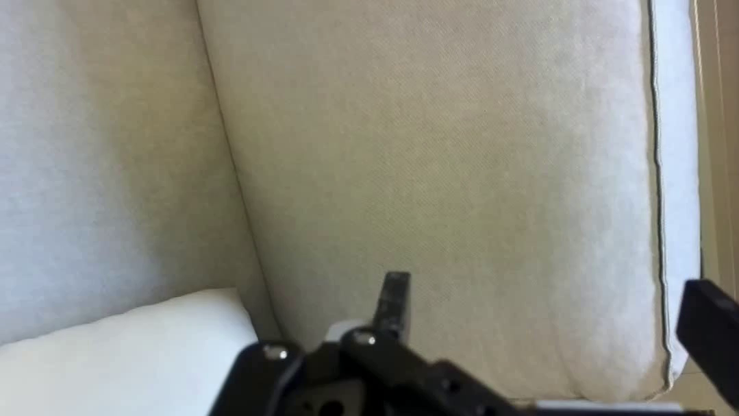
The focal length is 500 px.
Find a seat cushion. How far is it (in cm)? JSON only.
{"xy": [464, 131], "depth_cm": 40.3}
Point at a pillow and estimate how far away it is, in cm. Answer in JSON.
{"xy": [111, 384], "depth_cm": 36.9}
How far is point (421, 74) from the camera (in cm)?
39.8
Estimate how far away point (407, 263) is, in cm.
46.1
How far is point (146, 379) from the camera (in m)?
0.382
